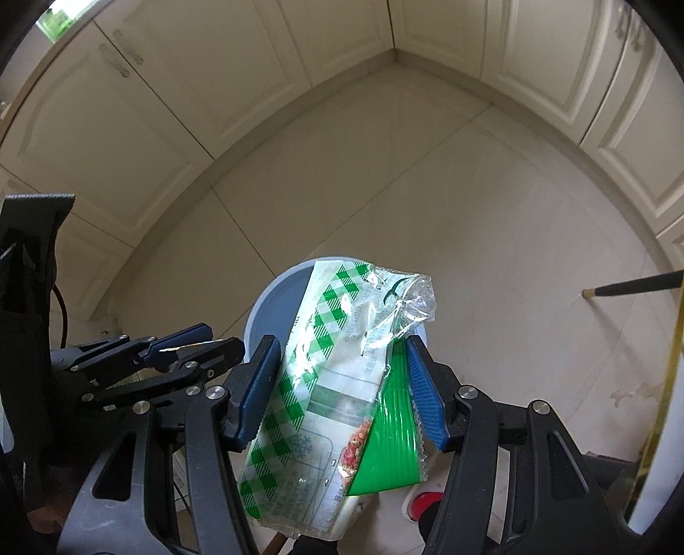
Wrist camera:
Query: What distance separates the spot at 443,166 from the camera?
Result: ~26.8 inches.
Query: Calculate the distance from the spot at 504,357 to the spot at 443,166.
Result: ~21.4 inches.
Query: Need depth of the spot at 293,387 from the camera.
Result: ~3.9 inches.
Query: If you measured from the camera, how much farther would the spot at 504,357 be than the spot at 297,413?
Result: ~16.4 inches.
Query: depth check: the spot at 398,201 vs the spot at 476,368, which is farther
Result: The spot at 398,201.
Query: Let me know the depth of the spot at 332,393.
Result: ~3.8 inches.
